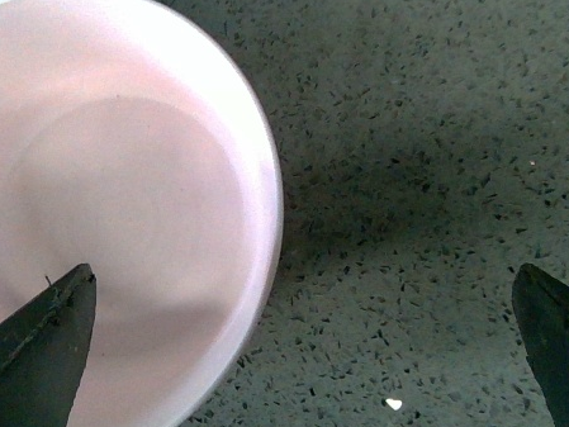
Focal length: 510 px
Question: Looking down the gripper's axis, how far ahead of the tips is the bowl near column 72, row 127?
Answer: About 0.077 metres.

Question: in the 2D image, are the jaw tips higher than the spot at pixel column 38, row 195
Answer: No.

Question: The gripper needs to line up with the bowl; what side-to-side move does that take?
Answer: Left 0.072 metres.

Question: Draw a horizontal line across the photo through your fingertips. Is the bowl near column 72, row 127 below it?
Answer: No.

